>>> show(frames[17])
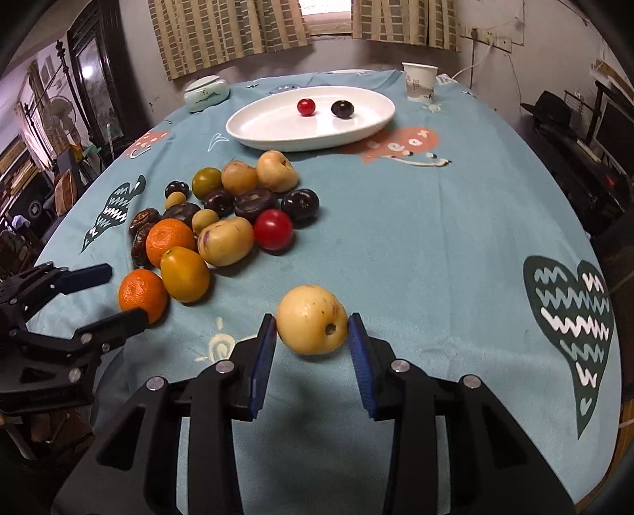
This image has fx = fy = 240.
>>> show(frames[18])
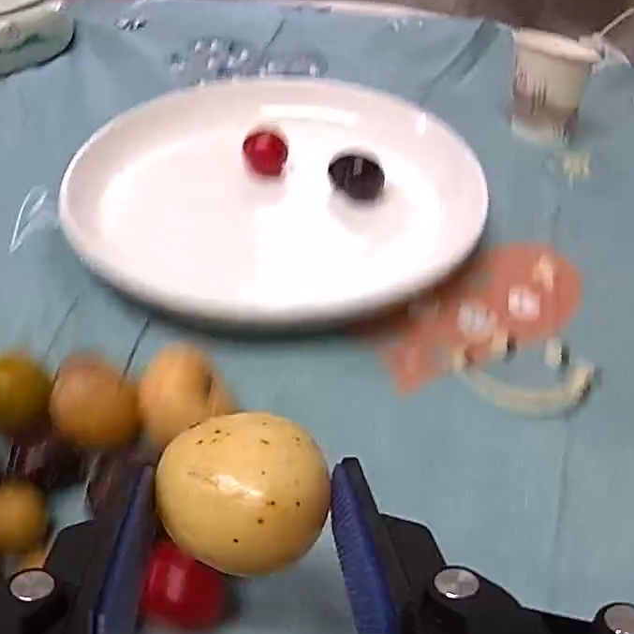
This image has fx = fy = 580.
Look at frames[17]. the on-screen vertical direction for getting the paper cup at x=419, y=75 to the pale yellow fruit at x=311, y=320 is down
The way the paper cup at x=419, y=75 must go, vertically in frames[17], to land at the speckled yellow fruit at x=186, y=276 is down.
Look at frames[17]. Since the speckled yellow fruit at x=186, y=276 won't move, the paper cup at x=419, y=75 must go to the left in the image to meet it.
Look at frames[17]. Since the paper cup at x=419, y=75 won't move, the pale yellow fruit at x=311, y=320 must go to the right in the image to meet it.
